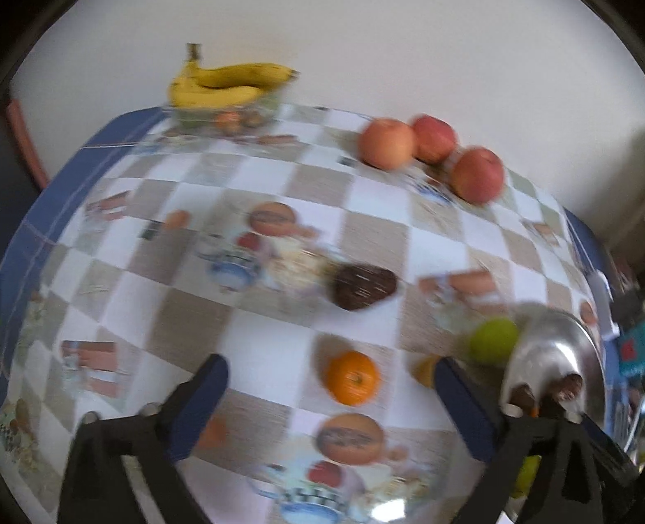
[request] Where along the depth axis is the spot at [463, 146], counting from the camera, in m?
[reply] 0.368
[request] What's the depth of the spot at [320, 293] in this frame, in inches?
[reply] 8.0
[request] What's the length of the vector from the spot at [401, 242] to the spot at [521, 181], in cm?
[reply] 33.0
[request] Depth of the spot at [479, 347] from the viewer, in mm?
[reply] 164
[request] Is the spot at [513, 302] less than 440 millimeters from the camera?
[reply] Yes.
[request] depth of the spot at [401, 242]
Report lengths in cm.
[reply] 23.3
